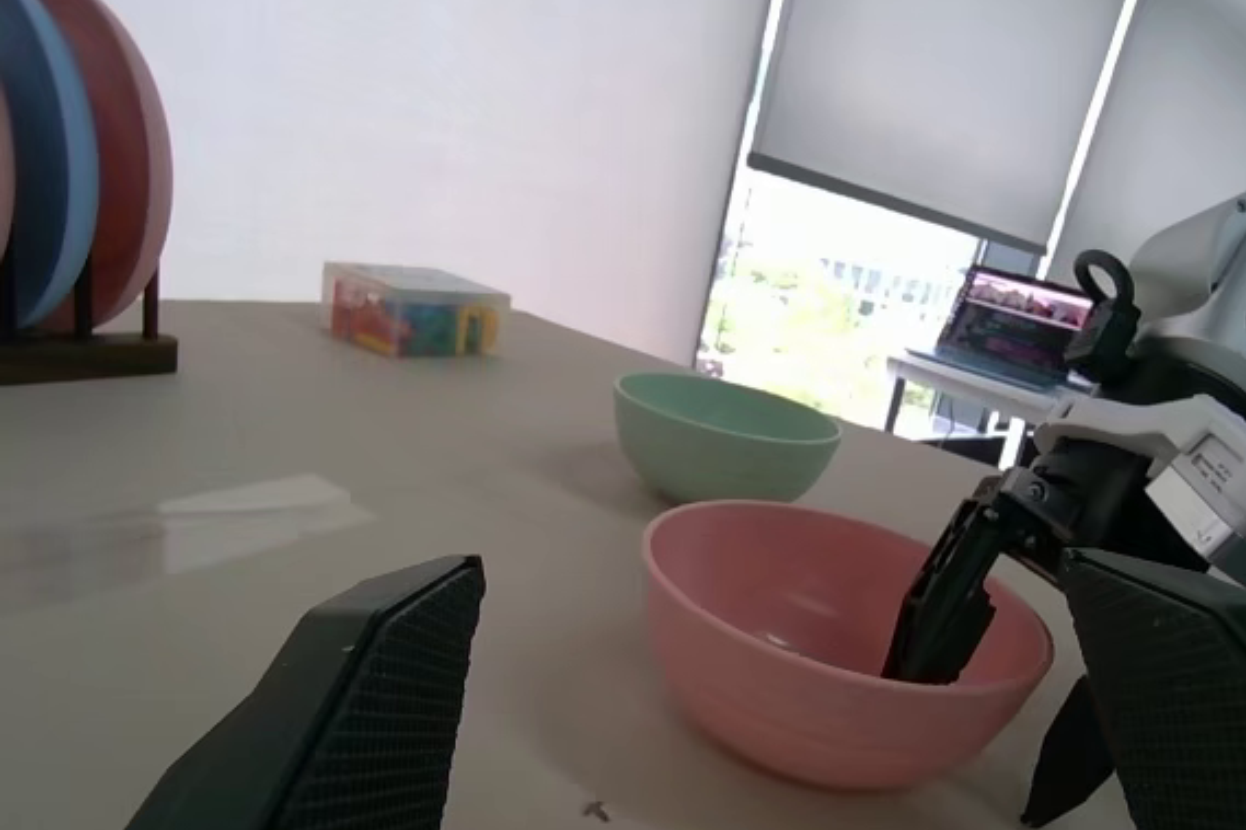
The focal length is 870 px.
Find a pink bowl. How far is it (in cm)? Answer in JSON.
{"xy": [771, 596], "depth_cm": 33.7}
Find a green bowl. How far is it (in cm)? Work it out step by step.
Pixel: (704, 439)
Edges: (618, 437), (839, 437)
Size in the image = 839 - 618 = 221 px
Actual size ≈ 12.1 cm
Depth = focal length · actual size / size in the image = 870 · 12.1 / 221 = 47.6 cm
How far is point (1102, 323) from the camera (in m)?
0.285
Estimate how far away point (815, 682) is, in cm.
22.6
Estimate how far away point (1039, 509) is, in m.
0.254
